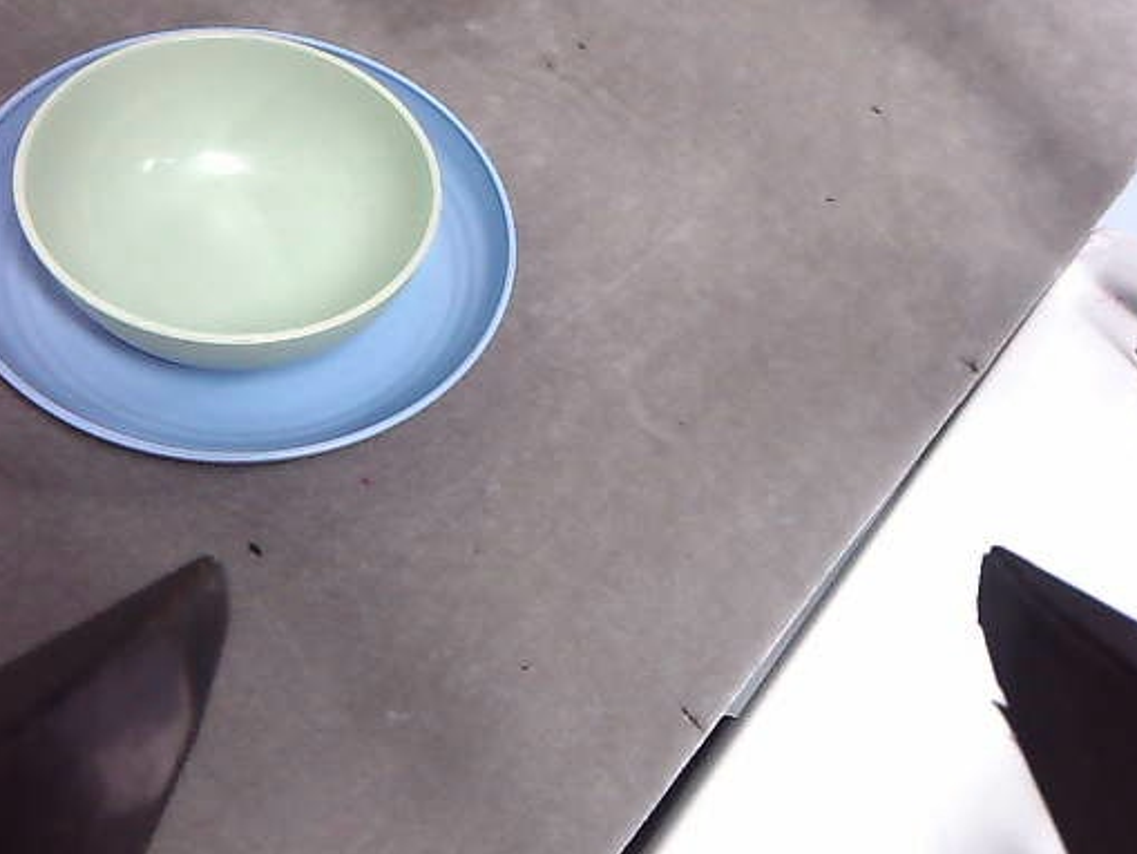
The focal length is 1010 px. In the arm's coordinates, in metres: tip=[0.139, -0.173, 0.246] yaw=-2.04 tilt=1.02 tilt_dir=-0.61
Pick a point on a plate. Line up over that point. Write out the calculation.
Plate: at (461, 302)
Going straight down, the gripper lands: below the picture
Gap right in the picture ≈ -0.013 m
Gap up in the picture ≈ 0.205 m
Picture right, in the arm's axes = (cos(yaw), sin(yaw)) = (cos(-2.04), sin(-2.04)) = (-0.452, -0.892)
Picture up, in the arm's axes = (-sin(yaw), cos(yaw)) = (0.892, -0.452)
Move = gap right × picture right + gap up × picture up = -0.013 × (-0.452, -0.892) + 0.205 × (0.892, -0.452) = (0.189, -0.081) m
New position = tip + move = (0.139, -0.173) + (0.189, -0.081) = (0.328, -0.254) m
Distance to move = √(0.189² + (-0.081)²) = 0.206 m
Lined up already (within 0.02 m)? 0.206 ≥ 0.02, so no
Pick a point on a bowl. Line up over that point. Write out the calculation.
Bowl: at (224, 191)
Going straight down, the gripper lands: below the picture
Gap right in the picture ≈ -0.111 m
Gap up in the picture ≈ 0.242 m
Picture right, in the arm's axes = (cos(yaw), sin(yaw)) = (cos(-2.04), sin(-2.04)) = (-0.452, -0.892)
Picture up, in the arm's axes = (-sin(yaw), cos(yaw)) = (0.892, -0.452)
Move = gap right × picture right + gap up × picture up = -0.111 × (-0.452, -0.892) + 0.242 × (0.892, -0.452) = (0.266, -0.010) m
New position = tip + move = (0.139, -0.173) + (0.266, -0.010) = (0.405, -0.183) m
Distance to move = √(0.266² + (-0.010)²) = 0.266 m
Lined up already (within 0.02 m)? 0.266 ≥ 0.02, so no
